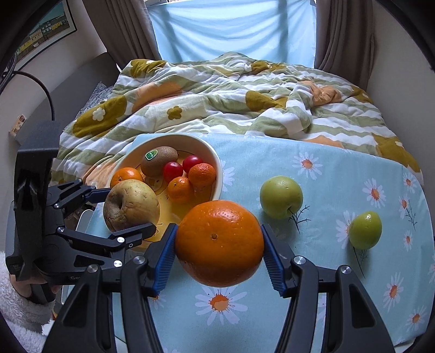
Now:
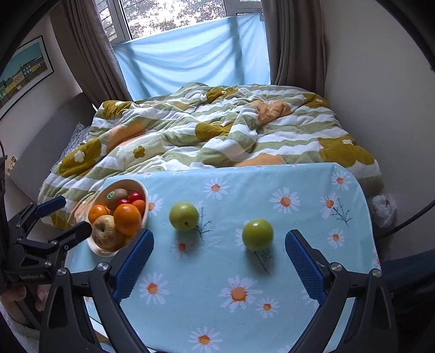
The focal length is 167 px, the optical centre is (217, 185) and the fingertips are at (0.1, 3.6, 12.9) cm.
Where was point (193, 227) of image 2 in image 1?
[292, 214]
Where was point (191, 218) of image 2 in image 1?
[298, 201]
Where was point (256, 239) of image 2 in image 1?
[371, 235]
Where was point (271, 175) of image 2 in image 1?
[358, 161]
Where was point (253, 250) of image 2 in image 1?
[357, 248]
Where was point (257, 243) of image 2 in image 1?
[370, 240]
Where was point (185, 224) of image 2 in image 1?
[287, 210]
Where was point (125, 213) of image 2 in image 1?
[201, 175]
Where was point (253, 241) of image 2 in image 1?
[365, 237]
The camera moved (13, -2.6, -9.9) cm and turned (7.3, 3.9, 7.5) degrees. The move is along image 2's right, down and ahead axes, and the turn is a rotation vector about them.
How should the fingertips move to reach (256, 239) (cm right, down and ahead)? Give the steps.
Same point in image 1: (371, 235)
Lens distortion: too large to triangulate
Depth: about 23.3 cm
Right of the camera: about 5.6 cm
Down from the camera: about 7.9 cm
Offset = (right, down, depth) - fingertips = (5.6, 7.9, 23.3) - (0.1, 3.6, 12.9) = (5.5, 4.3, 10.4) cm
Between the fingers? no
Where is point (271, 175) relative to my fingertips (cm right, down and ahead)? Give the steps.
Same point in image 1: (358, 161)
Lens distortion: too large to triangulate
Depth: about 35.5 cm
Right of the camera: about 11.7 cm
Down from the camera: about -2.4 cm
Offset = (right, down, depth) - fingertips = (11.7, -2.4, 35.5) - (0.1, 3.6, 12.9) = (11.6, -6.0, 22.6) cm
Between the fingers? no
